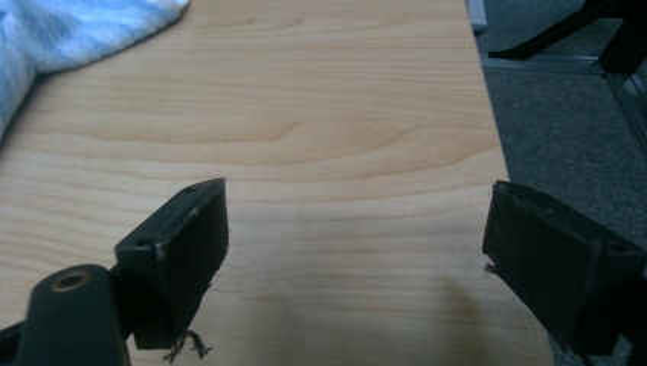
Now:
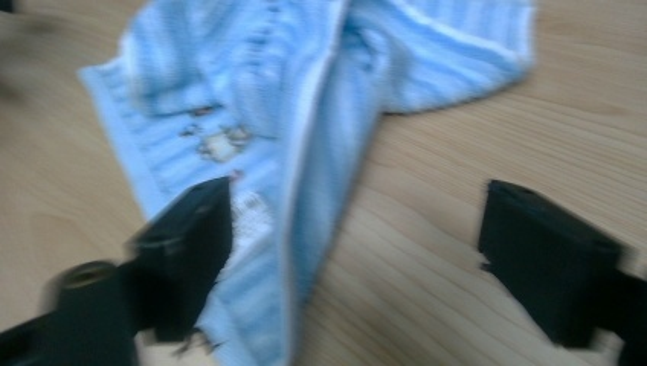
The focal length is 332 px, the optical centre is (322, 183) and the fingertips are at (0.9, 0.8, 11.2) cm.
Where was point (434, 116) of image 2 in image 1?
[103, 63]
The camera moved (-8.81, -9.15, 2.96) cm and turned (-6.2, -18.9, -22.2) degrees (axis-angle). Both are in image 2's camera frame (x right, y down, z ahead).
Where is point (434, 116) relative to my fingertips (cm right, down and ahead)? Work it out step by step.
Match in image 1: (103, 63)
Lens distortion: small
With the camera's turn undone = (103, 63) rotated by (6.2, 18.9, 22.2) degrees = (287, -11)
Disparity in x = 287 - 434 = -147 px
Pixels from centre = 287 - 322 = -35 px
Depth = (focal length * move right - pixels from centre * move ahead) / disparity = (332 * (-8.81) - (-35) * 2.96) / (-147) = (-2924.92 - (-103.6)) / (-147) = -2821.32 / (-147) = 19.2 cm
Right of the camera = (x - centre x) * depth / focal length = (434 - 322) * 19.2 / 332 = 6.5 cm
Down from the camera = (y - centre y) * depth / focal length = (116 - 183) * 19.2 / 332 = -3.9 cm
From the fingertips = (right, down, depth) - fingertips = (6.5, -3.9, 19.2) - (0.9, 0.8, 11.2) = (5.6, -4.7, 8.0) cm
Would the fingertips close on that exact spot? no
